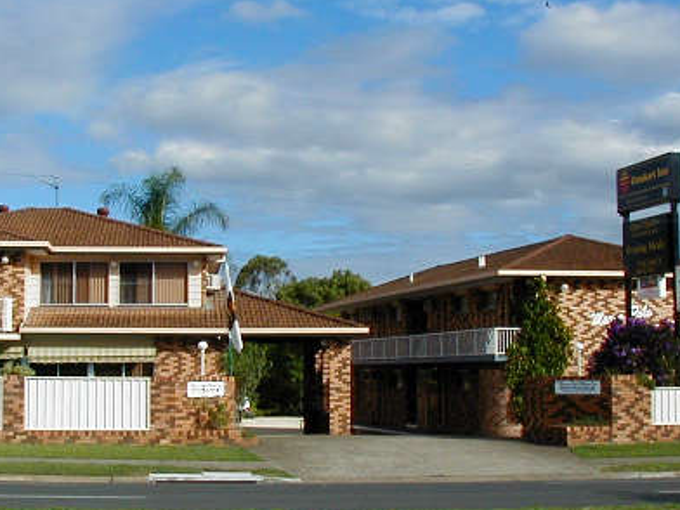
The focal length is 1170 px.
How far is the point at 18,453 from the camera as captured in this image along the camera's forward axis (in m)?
26.3

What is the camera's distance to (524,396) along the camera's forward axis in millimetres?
33358

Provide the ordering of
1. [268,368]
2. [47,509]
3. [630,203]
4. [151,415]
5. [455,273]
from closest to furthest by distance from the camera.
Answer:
[47,509] → [151,415] → [630,203] → [455,273] → [268,368]

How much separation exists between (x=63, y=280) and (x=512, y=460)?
14.6m

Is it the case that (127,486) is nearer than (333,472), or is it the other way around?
(127,486)

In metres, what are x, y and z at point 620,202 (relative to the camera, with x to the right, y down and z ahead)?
(8.26, -1.55, 35.42)

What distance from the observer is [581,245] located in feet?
136

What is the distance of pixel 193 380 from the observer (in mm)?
31716

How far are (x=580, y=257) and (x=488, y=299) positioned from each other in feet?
10.9

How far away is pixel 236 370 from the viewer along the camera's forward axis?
5374 centimetres

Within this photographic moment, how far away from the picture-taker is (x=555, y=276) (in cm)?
3760

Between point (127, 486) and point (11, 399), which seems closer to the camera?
point (127, 486)

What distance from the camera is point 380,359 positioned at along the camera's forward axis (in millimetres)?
47954

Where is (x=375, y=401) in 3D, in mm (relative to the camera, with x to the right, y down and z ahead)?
(1579, 6547, 52401)

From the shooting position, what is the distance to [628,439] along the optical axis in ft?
102

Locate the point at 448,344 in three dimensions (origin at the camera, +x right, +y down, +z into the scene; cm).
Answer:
(374, 310, 4086)

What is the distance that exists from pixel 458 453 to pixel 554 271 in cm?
1004

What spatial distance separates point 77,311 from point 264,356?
76.3ft

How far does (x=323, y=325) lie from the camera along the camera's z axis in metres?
34.9

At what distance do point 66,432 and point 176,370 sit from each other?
4608 mm

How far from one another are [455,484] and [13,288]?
15525mm

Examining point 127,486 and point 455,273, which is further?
point 455,273

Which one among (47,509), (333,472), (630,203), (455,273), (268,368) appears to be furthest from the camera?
(268,368)
